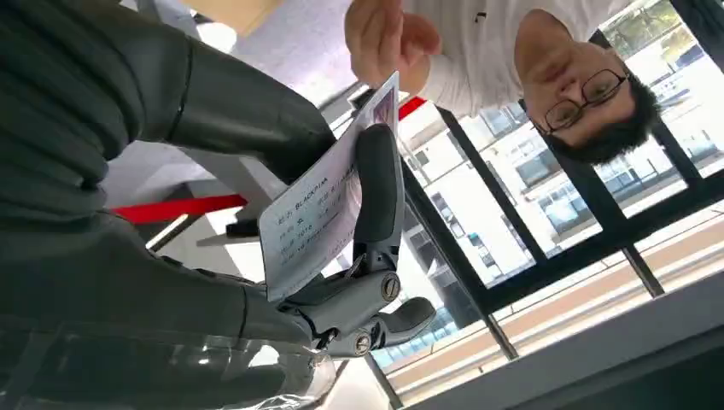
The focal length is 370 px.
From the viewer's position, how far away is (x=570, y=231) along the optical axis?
319.8 centimetres

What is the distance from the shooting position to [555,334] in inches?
134.17

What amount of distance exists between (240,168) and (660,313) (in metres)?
2.916

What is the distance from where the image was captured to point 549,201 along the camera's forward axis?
3.265m

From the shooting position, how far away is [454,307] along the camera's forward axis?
3.774 meters

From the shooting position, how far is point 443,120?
3629mm

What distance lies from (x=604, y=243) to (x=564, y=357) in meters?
0.973

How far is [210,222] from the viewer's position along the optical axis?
305.9 centimetres

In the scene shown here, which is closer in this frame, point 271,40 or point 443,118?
point 271,40

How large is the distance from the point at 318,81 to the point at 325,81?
0.283ft

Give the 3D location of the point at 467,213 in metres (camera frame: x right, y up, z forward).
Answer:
(1.007, -0.056, 3.558)

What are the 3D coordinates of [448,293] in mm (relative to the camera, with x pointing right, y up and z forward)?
(879, -874, 3784)

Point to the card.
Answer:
(320, 210)

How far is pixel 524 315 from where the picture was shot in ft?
11.589

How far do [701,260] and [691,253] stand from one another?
9.0 centimetres

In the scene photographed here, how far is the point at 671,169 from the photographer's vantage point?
108.24 inches
